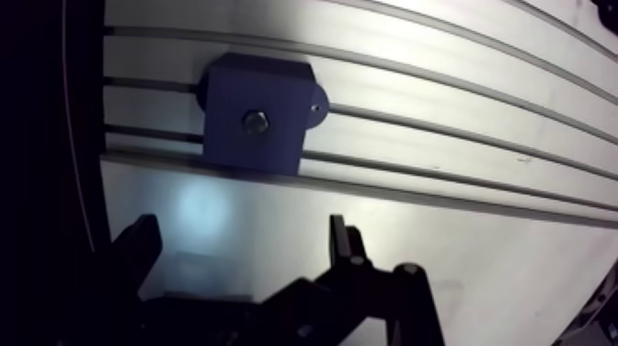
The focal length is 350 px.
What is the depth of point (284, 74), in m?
0.237
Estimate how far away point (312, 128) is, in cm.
31.3
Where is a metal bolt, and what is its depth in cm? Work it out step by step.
Position in the image: (256, 124)
Endpoints: (243, 122), (268, 122)
Size in the image = 268 − 243 = 25 px
Physical size ≈ 1.8 cm
Distance = focal length × physical size ÷ size in the image = 350 × 1.8 ÷ 25 = 25.2 cm
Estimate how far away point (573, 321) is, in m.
0.520
